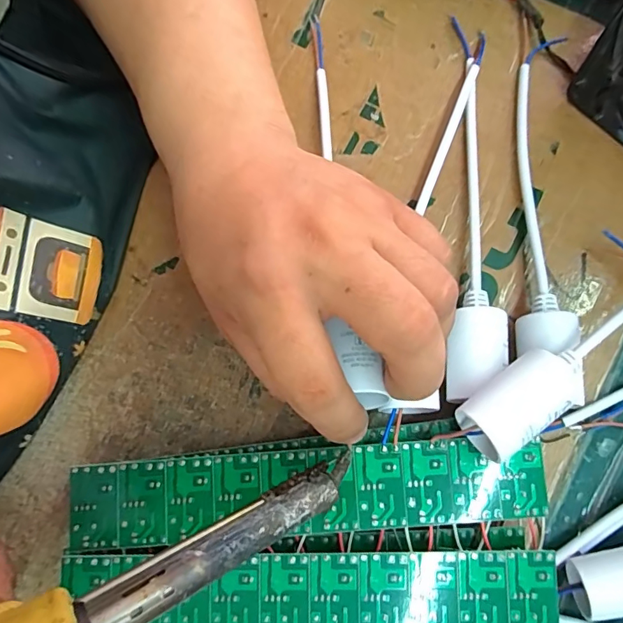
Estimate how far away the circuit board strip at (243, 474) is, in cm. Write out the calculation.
Edges: (69, 506), (544, 471)
Physical size ≈ 20.3 cm
Size in the image = √((544 - 69)² + (506 - 471)²) = 476 px
Focal length ≈ 460 px
Depth = focal length · physical size / size in the image = 460 · 20.3 / 476 = 19.6 cm
